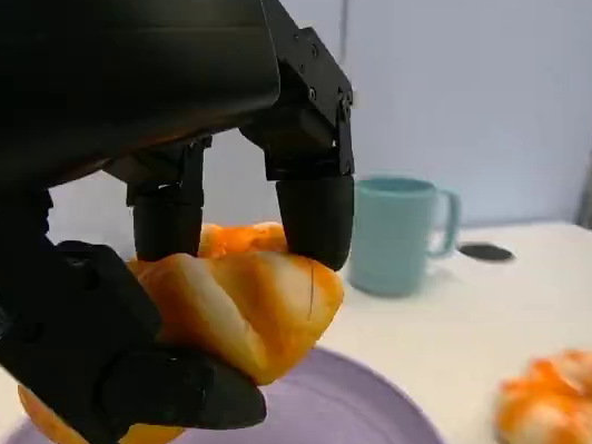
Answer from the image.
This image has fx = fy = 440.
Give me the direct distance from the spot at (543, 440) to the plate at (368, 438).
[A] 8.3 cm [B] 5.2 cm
A
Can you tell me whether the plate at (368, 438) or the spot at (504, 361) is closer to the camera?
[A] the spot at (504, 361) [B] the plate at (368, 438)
B
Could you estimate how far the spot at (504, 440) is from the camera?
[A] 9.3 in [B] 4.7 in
A
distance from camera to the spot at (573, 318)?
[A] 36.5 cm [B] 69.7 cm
A
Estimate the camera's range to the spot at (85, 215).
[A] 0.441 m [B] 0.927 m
A
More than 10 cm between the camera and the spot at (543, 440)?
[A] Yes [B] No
A
